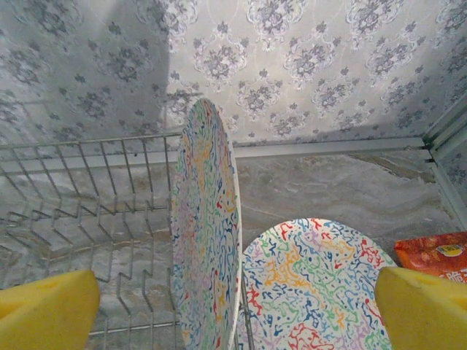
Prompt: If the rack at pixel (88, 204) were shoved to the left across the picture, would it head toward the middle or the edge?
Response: the edge

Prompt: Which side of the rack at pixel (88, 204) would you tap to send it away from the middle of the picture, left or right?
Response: right

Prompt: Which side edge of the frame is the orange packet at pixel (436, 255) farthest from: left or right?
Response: left

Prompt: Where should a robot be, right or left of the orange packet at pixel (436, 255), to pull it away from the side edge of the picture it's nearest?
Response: left

